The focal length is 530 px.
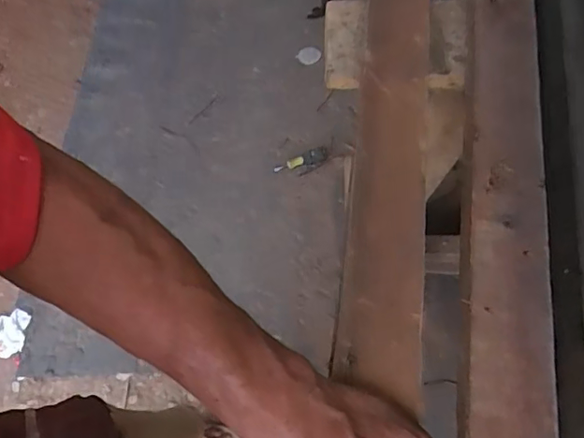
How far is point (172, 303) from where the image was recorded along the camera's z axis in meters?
0.289

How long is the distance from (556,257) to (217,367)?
26.3 centimetres

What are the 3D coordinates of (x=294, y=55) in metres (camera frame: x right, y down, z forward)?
(0.006, -0.473, 1.523)

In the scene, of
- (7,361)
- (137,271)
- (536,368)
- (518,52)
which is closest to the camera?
(137,271)

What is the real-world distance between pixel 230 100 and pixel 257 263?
1.570ft

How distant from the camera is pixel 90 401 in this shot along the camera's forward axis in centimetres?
51.2

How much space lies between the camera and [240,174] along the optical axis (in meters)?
1.391

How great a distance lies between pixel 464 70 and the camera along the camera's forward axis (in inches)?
20.61

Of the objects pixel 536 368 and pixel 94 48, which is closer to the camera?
pixel 536 368

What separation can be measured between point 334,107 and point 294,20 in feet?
1.030

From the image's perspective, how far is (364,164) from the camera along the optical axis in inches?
16.69

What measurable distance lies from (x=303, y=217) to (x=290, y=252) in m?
0.097

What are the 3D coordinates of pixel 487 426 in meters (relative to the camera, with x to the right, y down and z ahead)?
(0.129, 0.137, 0.351)

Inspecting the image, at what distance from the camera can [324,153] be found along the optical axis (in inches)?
53.79

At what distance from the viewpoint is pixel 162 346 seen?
29.3cm

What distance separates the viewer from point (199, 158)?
1.410m

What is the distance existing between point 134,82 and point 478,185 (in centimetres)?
128.9

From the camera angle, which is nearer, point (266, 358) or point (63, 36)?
point (266, 358)

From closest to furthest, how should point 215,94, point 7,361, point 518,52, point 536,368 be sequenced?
point 536,368, point 518,52, point 7,361, point 215,94

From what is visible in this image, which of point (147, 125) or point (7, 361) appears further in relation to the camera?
point (147, 125)

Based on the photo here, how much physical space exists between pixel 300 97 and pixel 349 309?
1172mm

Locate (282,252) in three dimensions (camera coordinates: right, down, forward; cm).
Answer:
(-2.5, 8.2, 130.1)

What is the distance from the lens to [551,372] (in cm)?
36.5
